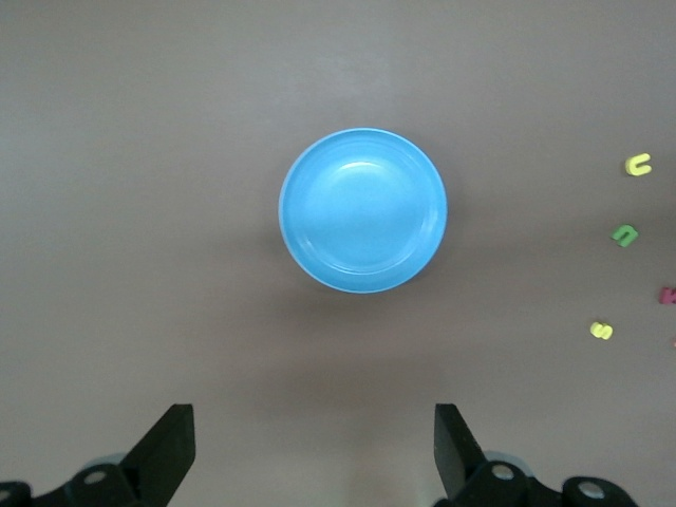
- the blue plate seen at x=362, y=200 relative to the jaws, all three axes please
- right by 3.6 centimeters, up by 10.3 centimeters and forward by 34.3 centimeters
